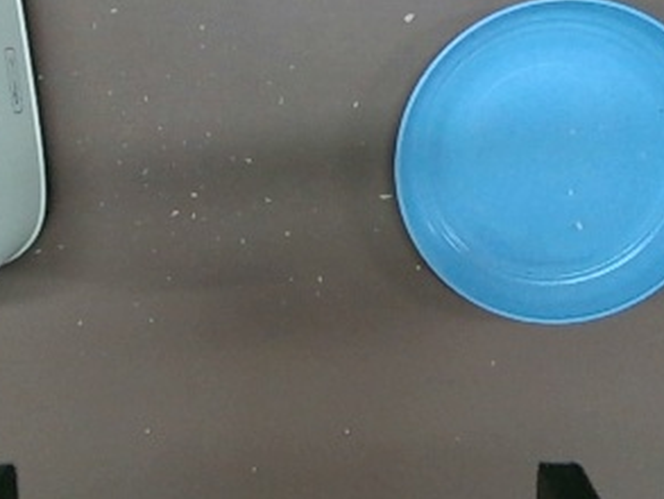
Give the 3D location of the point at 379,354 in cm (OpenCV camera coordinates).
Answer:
(3.1, 6.7, 58.4)

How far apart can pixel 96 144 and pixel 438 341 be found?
0.826 feet

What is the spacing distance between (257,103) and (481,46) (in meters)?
0.140

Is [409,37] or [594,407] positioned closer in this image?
[409,37]

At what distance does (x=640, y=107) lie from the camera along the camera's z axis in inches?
20.65

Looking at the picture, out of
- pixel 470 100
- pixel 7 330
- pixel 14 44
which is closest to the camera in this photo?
pixel 14 44

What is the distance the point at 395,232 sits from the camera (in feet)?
1.833

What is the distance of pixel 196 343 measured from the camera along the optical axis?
1.915ft

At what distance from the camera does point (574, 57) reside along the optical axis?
0.516 metres

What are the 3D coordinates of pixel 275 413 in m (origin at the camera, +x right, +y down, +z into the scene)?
(-0.038, 0.107, 0.598)

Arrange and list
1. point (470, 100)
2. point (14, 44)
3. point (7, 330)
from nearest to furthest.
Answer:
point (14, 44) → point (470, 100) → point (7, 330)

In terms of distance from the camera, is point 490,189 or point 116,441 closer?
point 490,189

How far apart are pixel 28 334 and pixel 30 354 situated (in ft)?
0.047

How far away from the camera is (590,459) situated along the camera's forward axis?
604 mm

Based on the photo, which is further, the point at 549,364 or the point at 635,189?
the point at 549,364

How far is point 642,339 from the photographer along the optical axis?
577 mm

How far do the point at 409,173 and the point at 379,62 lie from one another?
0.070 m

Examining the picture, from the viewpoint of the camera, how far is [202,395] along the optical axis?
59.5cm

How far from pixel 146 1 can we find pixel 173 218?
136 mm

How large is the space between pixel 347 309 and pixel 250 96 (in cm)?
15.1

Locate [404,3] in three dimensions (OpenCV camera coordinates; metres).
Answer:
(0.043, -0.148, 0.515)

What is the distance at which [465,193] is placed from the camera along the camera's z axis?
0.542m

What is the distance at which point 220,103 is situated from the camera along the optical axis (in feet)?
1.755
